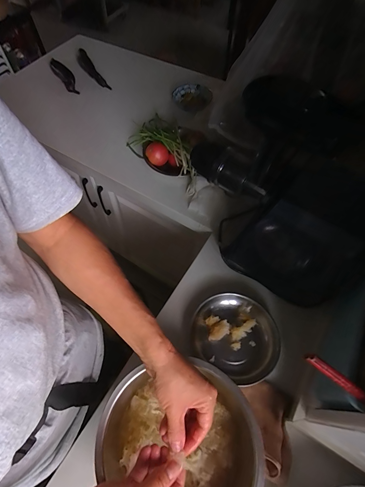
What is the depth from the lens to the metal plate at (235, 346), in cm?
49.9
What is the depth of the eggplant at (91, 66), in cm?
90.2
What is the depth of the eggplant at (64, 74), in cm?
89.0
